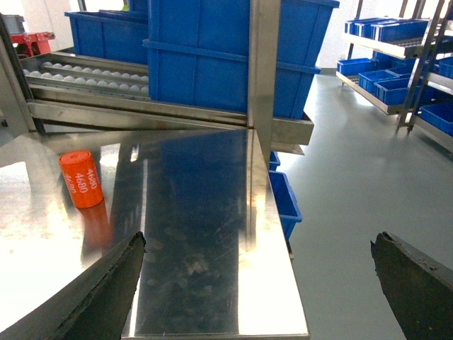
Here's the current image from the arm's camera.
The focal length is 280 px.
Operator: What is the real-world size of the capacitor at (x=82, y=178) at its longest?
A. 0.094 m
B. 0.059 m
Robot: A
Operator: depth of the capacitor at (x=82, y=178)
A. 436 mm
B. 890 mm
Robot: A
